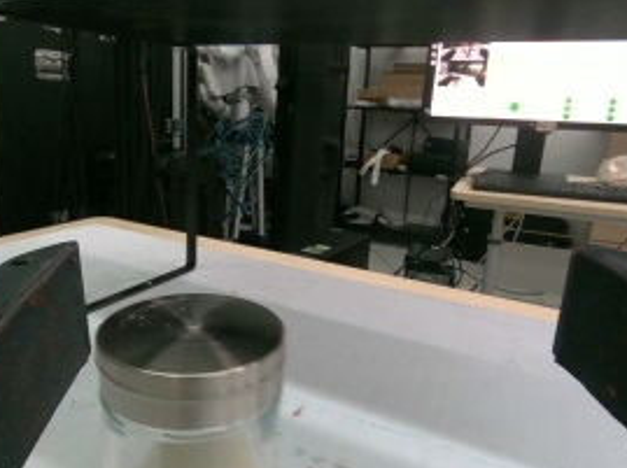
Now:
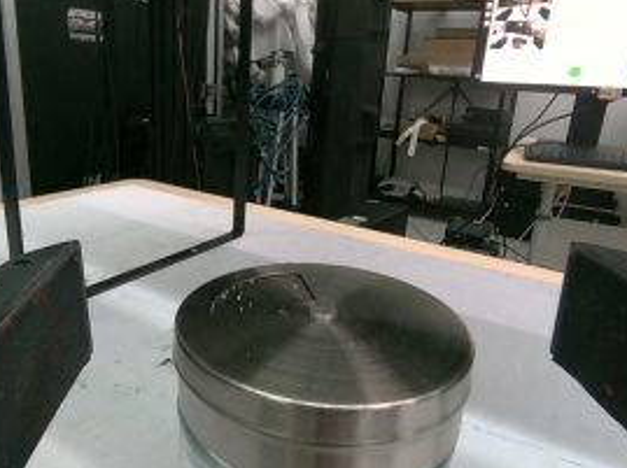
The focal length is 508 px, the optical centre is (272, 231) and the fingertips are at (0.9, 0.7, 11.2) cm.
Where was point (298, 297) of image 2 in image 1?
[178, 316]
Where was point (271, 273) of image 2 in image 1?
[164, 301]
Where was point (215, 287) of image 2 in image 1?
[127, 311]
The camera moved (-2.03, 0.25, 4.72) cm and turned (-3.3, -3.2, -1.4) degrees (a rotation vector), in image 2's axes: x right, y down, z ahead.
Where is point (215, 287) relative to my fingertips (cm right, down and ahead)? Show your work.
Same point in image 1: (127, 311)
Lens distortion: small
Without the rotation = (127, 311) rotated by (3.3, 3.2, 1.4) degrees = (157, 277)
Disparity in x = 157 - 215 = -58 px
Pixels from centre = 157 - 272 = -115 px
Depth = (focal length * move right - pixels from centre * move ahead) / disparity = (508 * (-2.03) - (-115) * 4.72) / (-58) = (-1031.24 - (-542.8)) / (-58) = -488.44 / (-58) = 8.4 cm
Right of the camera = (x - centre x) * depth / focal length = (215 - 272) * 8.4 / 508 = -0.9 cm
Down from the camera = (y - centre y) * depth / focal length = (287 - 231) * 8.4 / 508 = 0.9 cm
Offset = (right, down, depth) - fingertips = (-0.9, 0.9, 8.4) - (0.9, 0.7, 11.2) = (-1.8, 0.2, -2.8) cm
Between the fingers? maybe
